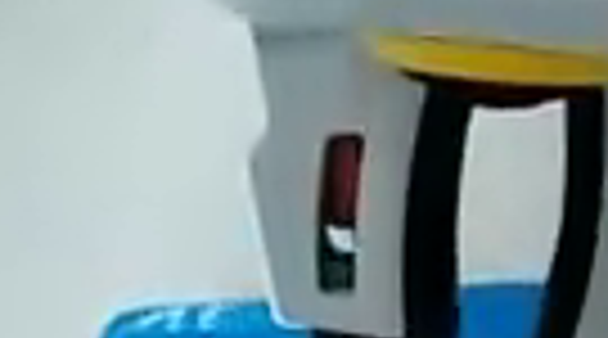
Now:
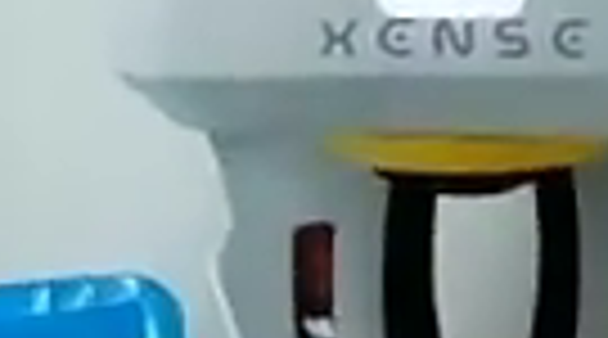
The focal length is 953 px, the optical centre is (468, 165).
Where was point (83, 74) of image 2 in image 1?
hidden
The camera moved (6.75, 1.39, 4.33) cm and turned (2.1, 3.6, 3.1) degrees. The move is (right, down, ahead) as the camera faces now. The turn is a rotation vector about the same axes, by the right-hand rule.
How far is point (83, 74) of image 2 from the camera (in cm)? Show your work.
Match in image 1: hidden, so can't triangulate
Depth by eye ≈ 28.5 cm
